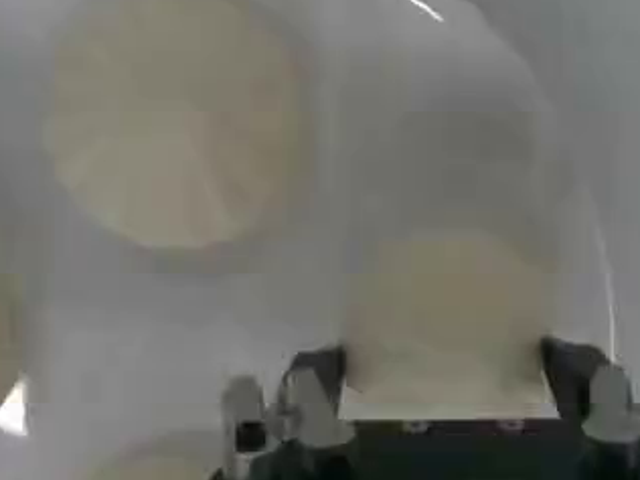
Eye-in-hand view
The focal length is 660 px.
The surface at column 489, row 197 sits 223 mm from the camera.
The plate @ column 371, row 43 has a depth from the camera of 213 mm.
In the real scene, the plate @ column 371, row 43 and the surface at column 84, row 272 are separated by 116 mm, point to point.
